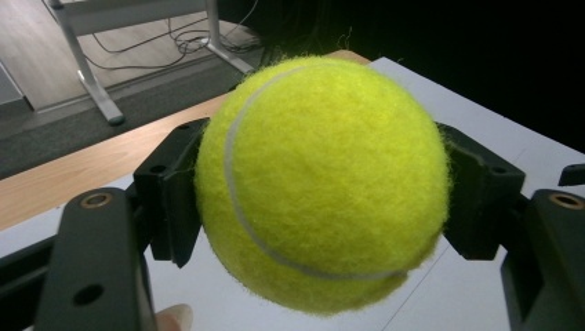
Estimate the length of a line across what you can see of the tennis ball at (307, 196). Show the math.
True size ≈ 5.3 cm
Endpoints: (231, 273), (409, 95)
Size in pixels = √((409 - 231)² + (273 - 95)²) = 252 px
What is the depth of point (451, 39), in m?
1.056
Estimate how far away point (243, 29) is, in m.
2.228
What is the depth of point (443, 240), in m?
0.323
